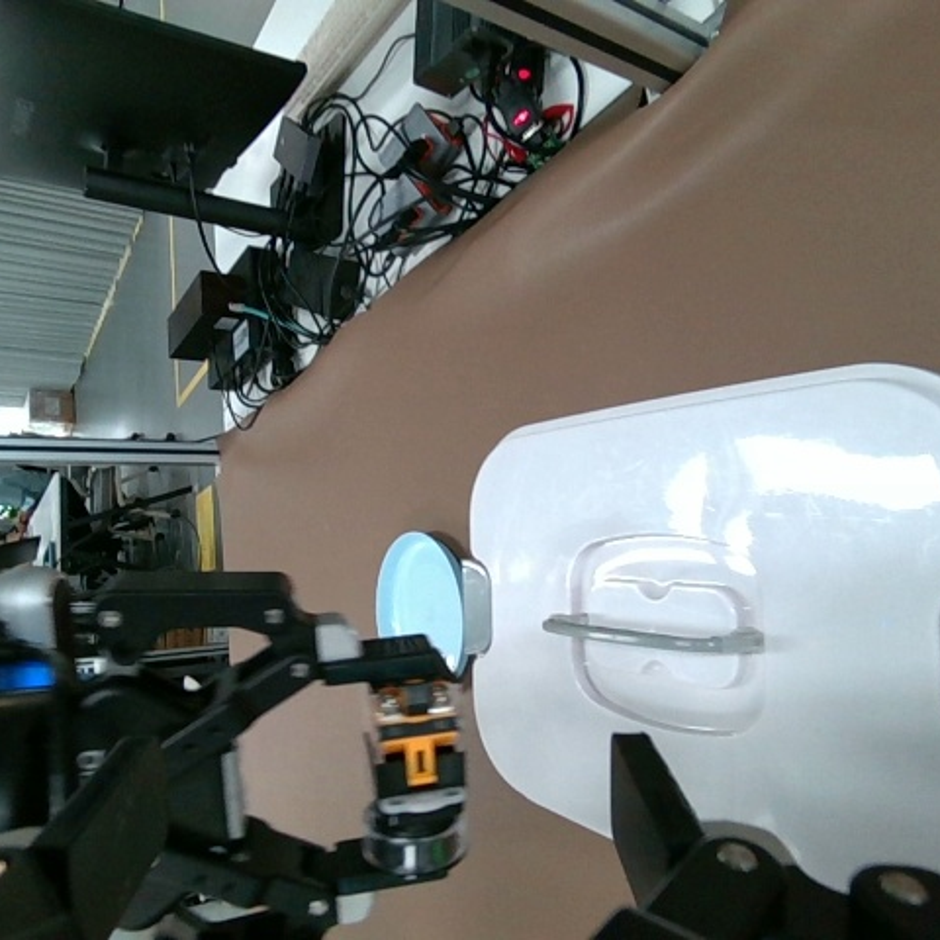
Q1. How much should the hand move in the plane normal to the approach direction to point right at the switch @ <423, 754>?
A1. 0.7 cm right; 3.9 cm down

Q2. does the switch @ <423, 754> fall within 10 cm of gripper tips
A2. yep

